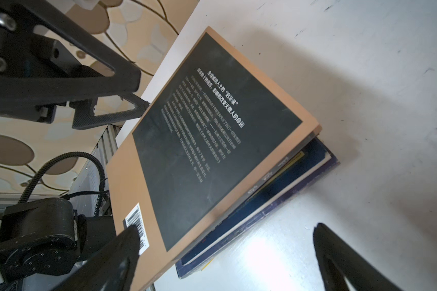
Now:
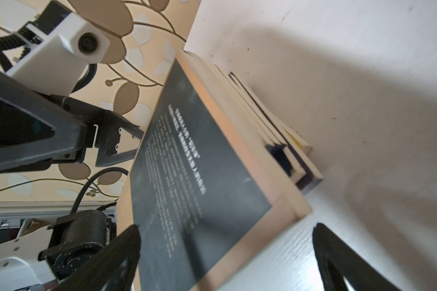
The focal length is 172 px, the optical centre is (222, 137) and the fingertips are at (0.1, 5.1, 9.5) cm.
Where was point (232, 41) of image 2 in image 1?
[242, 43]
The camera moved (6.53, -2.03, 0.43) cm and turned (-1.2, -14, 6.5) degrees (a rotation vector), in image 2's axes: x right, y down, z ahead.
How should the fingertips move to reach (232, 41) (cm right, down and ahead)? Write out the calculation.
In image 1: (242, 43)
Lens distortion: small
With the camera's turn undone = (242, 43) rotated by (1.2, 14, -6.5) degrees = (275, 29)
Shift in x = 275 - 232 = 43 px
Pixels from centre = 275 - 222 = 53 px
Depth = (focal length × move right - pixels from centre × move ahead) / shift = (172 × 6.53 - 53 × 0.43) / 43 = (1123.16 - 22.79) / 43 = 1100.37 / 43 = 25.6 cm
Right of the camera ≈ 1.5 cm
Down from the camera ≈ -13.4 cm
From the fingertips = (right, down, depth) - fingertips = (1.5, -13.4, 25.6) - (0.1, 5.1, 9.5) = (1.4, -18.5, 16.1) cm
Would closing now pinch that exact spot? no
